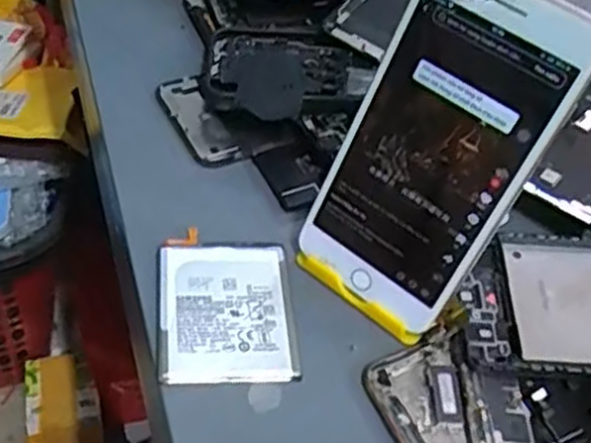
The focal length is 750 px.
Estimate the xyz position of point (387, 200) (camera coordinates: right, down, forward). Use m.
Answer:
(0.041, -0.009, 0.338)

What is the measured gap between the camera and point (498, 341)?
0.34m

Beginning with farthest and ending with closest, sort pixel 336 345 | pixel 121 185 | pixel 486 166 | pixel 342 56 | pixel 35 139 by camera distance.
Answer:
1. pixel 35 139
2. pixel 342 56
3. pixel 121 185
4. pixel 336 345
5. pixel 486 166

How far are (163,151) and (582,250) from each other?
22.0cm

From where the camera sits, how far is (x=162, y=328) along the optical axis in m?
0.33

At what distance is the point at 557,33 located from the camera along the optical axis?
0.28 meters

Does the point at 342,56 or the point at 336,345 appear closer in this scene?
the point at 336,345

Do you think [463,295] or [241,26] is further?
[241,26]

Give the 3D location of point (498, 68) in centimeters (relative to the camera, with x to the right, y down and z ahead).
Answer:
(7.9, -6.0, 29.4)

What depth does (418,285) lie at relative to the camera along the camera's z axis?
0.34 meters

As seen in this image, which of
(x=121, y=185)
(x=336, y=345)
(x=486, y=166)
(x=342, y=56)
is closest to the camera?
(x=486, y=166)

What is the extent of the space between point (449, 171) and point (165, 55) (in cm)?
21.1

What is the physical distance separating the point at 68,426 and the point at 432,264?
30.36 inches

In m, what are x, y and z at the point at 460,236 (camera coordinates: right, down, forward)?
(0.070, 0.006, 0.323)

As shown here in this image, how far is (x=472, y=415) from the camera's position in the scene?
33.0 cm

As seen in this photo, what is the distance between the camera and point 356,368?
0.34 meters

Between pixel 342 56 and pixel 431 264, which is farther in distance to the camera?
pixel 342 56

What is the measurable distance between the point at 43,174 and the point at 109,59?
15.90 inches

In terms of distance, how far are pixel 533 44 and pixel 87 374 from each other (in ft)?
2.84

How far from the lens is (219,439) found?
0.31 m

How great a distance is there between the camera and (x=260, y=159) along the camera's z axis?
410mm

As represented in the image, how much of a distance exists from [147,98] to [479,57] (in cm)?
20.3

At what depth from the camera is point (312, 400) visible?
1.073ft
